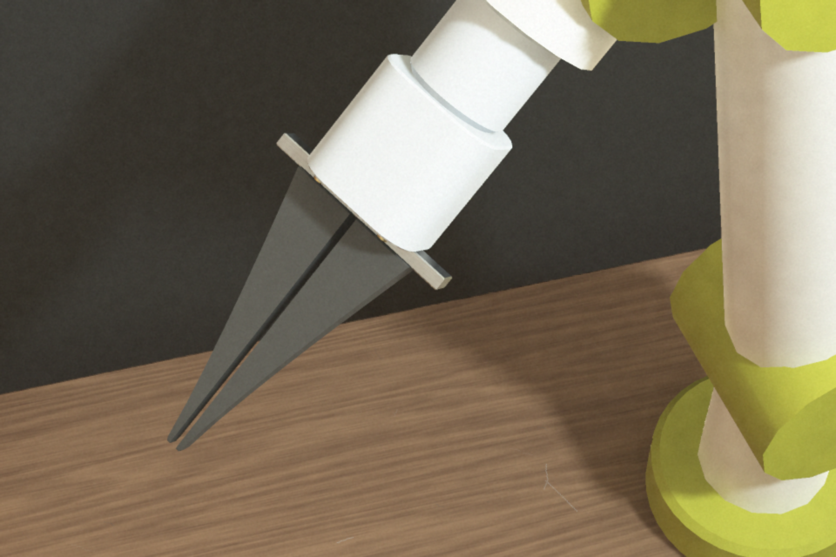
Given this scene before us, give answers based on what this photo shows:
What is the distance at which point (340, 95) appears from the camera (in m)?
1.123

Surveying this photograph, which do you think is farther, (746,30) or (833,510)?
(833,510)

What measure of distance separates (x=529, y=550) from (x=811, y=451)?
0.589 feet

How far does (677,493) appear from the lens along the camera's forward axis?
1.094 meters

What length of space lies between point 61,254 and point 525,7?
18.74 inches

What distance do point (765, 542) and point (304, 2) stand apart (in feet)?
1.186

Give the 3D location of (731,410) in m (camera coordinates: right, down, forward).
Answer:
(0.150, 0.063, 1.010)

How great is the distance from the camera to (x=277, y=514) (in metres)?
1.122

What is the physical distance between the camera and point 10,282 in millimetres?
1179

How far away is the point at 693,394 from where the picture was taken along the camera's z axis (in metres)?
1.129

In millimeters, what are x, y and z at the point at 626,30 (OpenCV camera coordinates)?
(77, -92, 776)

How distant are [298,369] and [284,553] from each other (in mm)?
115

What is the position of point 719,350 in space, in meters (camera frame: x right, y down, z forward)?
(0.144, 0.034, 1.002)

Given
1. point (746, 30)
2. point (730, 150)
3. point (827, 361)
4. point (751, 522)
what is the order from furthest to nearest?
point (751, 522) > point (827, 361) > point (730, 150) > point (746, 30)

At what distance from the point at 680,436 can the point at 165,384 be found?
0.285 meters

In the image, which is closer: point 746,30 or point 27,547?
point 746,30

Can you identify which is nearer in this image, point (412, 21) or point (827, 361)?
point (827, 361)

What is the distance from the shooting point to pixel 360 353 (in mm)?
1182

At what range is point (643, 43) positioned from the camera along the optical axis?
1.155 meters

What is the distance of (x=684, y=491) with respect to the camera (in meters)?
1.095

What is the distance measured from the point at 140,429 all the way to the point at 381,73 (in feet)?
1.341

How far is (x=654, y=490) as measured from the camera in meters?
1.109

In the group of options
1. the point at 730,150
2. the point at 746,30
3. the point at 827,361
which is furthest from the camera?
the point at 827,361
